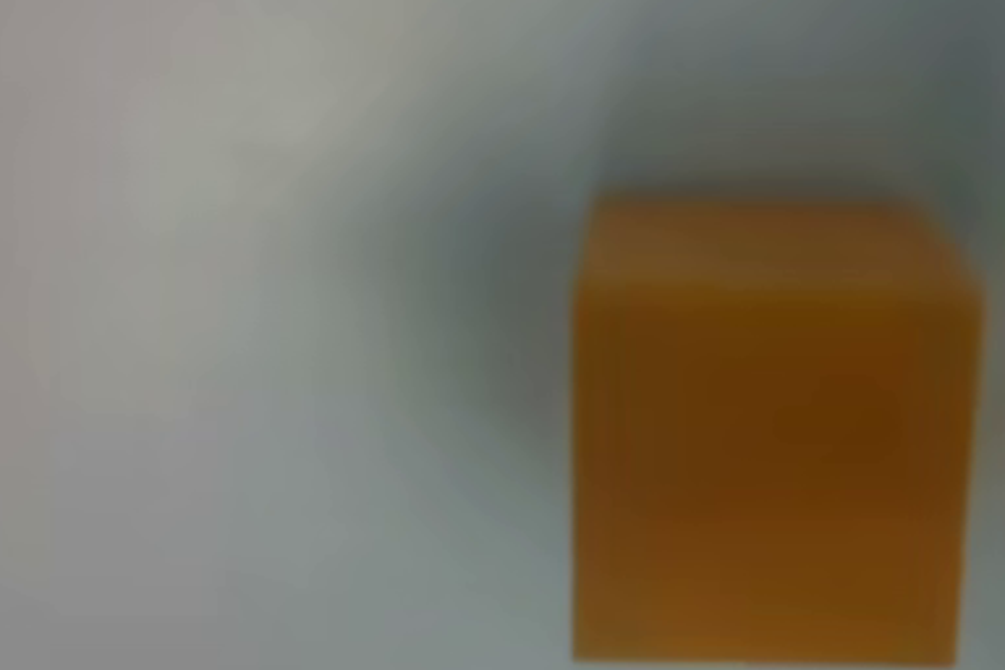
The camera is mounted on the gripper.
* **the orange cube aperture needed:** 3.8 centimeters
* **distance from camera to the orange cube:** 14.7 centimeters
